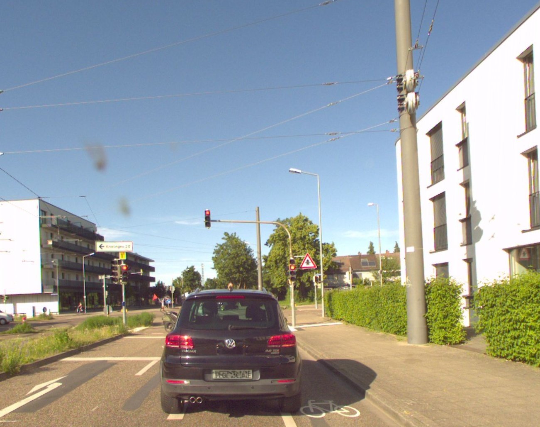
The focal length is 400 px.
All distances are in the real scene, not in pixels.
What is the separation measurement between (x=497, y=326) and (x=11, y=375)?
9744 mm

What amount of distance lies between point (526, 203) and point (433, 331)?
511cm

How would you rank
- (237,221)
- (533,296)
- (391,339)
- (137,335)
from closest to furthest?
(533,296), (391,339), (137,335), (237,221)

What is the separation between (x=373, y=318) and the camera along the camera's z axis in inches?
592

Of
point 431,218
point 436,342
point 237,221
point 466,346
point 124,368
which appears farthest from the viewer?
point 237,221

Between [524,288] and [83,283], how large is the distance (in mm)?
71240

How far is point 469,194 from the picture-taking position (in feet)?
53.5

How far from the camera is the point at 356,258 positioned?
77.0 m

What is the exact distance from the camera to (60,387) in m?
6.22

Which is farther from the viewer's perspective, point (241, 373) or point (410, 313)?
point (410, 313)

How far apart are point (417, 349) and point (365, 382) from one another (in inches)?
156

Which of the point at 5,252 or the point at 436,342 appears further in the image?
the point at 5,252

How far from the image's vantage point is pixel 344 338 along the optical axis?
12.6 m

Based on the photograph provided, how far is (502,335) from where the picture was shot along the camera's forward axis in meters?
8.05

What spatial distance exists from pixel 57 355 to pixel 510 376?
383 inches

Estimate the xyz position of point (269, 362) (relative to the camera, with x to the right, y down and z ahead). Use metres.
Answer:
(-0.01, 1.76, 4.62)

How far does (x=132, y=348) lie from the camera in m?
11.4

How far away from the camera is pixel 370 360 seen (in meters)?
8.25

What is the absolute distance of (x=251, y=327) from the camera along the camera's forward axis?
15.4 feet

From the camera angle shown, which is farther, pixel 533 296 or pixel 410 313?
pixel 410 313

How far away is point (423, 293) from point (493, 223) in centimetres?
505

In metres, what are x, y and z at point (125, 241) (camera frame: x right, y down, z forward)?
(-7.09, 1.32, 19.18)

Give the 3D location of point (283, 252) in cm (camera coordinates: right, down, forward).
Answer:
(142, 471, 4879)
